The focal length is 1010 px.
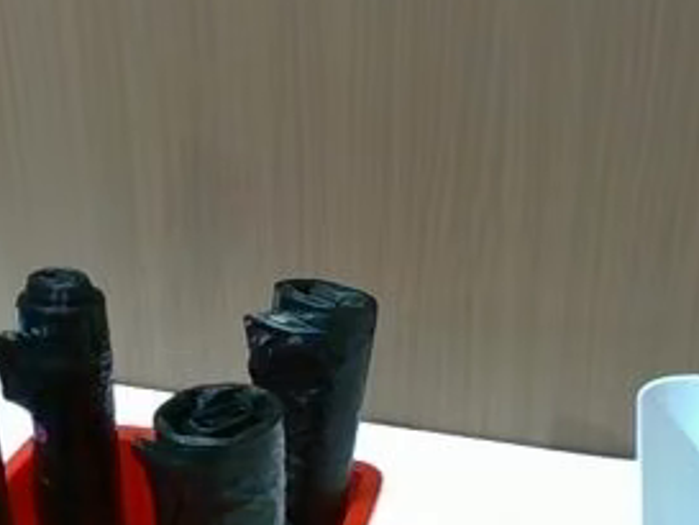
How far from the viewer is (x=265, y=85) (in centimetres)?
59.8

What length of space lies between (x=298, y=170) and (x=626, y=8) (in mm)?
206

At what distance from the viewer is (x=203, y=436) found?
33.1cm

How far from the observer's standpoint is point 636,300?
0.586 meters

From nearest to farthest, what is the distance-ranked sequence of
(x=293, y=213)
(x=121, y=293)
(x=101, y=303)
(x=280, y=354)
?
(x=280, y=354) < (x=101, y=303) < (x=293, y=213) < (x=121, y=293)

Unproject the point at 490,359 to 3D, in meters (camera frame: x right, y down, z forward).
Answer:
(0.085, 0.060, 0.624)

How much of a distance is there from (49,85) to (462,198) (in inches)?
10.67

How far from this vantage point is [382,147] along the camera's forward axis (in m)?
0.593

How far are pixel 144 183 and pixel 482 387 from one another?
250 mm

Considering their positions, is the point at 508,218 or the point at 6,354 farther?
the point at 508,218

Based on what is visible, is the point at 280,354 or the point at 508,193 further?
the point at 508,193

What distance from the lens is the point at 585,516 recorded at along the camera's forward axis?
0.570 m

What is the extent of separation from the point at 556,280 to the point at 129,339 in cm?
29.1

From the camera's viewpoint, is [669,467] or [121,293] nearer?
[669,467]

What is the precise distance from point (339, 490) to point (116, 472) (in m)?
0.117

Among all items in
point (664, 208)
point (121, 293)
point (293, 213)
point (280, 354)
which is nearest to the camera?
point (280, 354)

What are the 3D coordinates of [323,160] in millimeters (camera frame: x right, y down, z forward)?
(-16, -61, 605)

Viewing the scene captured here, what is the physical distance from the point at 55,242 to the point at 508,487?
337mm

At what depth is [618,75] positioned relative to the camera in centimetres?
54.5

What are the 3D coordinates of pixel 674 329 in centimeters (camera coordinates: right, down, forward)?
(18.5, 3.8, 58.6)

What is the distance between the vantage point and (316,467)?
435 mm

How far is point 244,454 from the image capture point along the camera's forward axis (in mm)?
324

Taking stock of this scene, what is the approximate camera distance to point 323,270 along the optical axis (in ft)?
2.070
